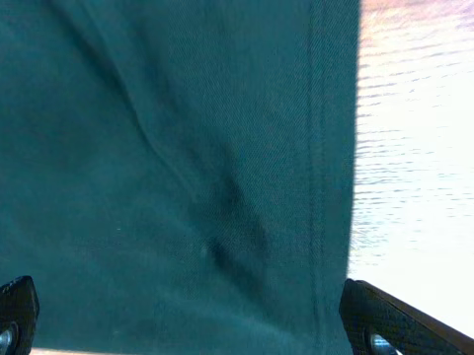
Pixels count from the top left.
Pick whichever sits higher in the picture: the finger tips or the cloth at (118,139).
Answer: the cloth at (118,139)
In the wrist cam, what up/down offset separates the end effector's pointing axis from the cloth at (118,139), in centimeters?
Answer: up: 2 centimeters
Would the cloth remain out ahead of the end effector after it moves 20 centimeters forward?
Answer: nope
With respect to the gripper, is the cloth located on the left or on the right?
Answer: left
